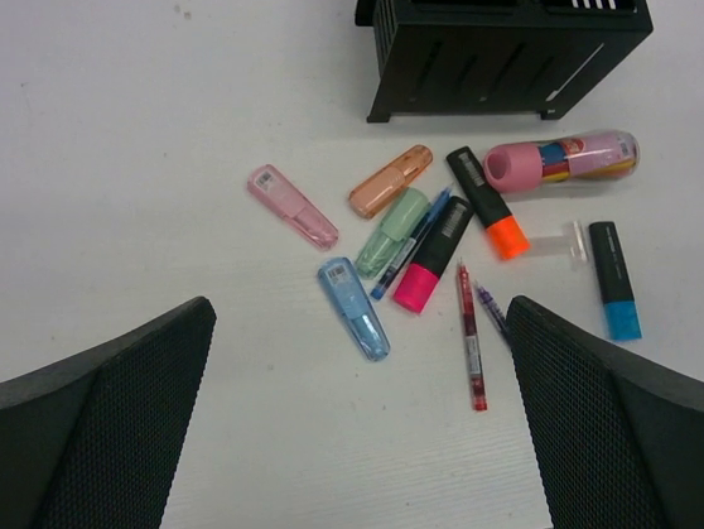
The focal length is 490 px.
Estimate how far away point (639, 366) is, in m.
0.097
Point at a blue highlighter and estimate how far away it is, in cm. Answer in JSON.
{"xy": [338, 277], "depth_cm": 38.1}
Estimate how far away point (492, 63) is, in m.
0.363
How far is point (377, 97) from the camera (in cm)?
39.2
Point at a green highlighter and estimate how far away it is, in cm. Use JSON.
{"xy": [411, 205], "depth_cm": 40.6}
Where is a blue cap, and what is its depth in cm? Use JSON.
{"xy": [621, 312], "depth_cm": 41.5}
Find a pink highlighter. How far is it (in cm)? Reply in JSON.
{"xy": [274, 191], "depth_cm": 38.9}
